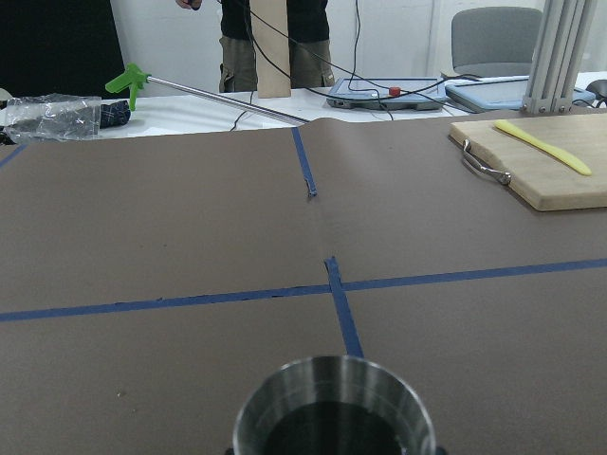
<question>Say the depth of the spot at pixel (301, 274). Answer in centimetres. Format: JSON</question>
<answer>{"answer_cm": 35.9}</answer>
<question>Checking: how far is the spot at pixel (440, 102) from the spot at pixel (227, 103) (centimetres)? Format: JSON</question>
<answer>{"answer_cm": 51.1}</answer>
<question>camera to the spot at pixel (227, 103) distance pls
Answer in centimetres. Format: JSON</question>
<answer>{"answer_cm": 102.0}</answer>
<question>which one closer to camera, the spot at pixel (422, 422) or the spot at pixel (142, 88)? Format: JSON</question>
<answer>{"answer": "spot at pixel (422, 422)"}</answer>
